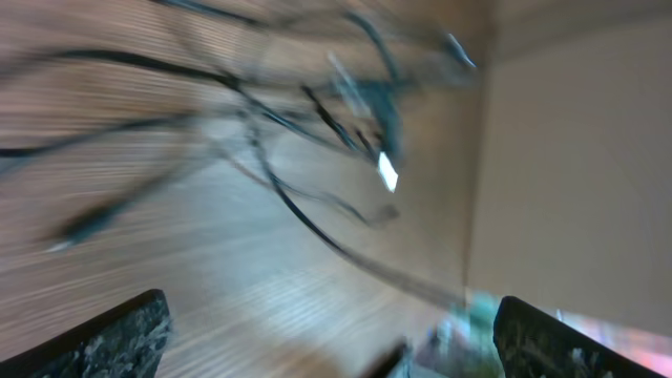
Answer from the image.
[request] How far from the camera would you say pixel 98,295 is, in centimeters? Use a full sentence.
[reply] Relative to the camera, pixel 98,295 sits at a depth of 19.6 cm.
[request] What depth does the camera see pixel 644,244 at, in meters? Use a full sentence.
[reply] Measured from the camera, pixel 644,244 is 0.673 m away.
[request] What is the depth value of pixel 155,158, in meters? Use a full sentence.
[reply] The depth of pixel 155,158 is 0.212 m.
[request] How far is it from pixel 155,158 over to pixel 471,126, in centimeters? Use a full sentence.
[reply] The vector from pixel 155,158 to pixel 471,126 has a length of 65.3 cm.
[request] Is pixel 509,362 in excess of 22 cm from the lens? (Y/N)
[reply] N
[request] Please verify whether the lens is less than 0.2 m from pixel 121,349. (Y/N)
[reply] Y
